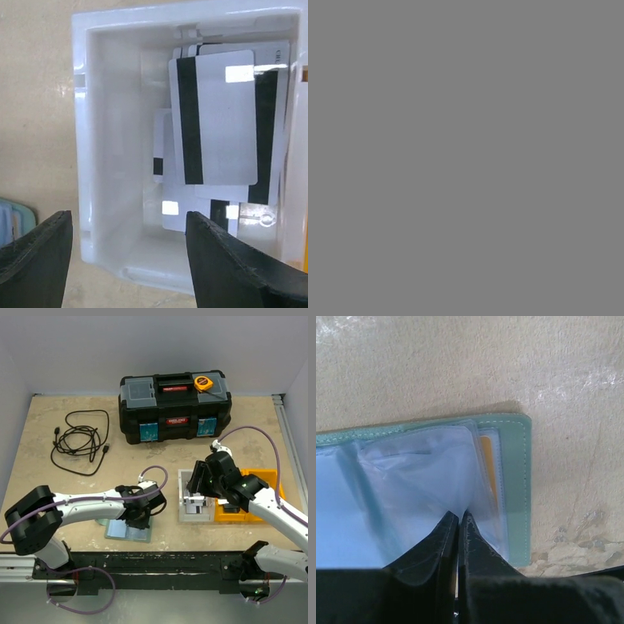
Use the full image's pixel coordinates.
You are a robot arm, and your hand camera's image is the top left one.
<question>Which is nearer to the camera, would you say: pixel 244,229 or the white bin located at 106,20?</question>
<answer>The white bin located at 106,20 is nearer.</answer>
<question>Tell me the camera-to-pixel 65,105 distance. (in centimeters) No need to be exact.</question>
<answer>I'd say 28 cm.</answer>
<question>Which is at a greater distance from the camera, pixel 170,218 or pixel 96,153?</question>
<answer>It's pixel 170,218.</answer>
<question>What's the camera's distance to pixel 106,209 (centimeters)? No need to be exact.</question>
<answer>Depth: 21 cm.</answer>
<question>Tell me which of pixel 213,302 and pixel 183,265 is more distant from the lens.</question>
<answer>Pixel 183,265 is more distant.</answer>
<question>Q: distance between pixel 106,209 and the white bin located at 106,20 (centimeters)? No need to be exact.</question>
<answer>I get 11 cm.</answer>
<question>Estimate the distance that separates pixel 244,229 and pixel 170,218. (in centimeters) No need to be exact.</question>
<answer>About 5 cm, straight-line.</answer>
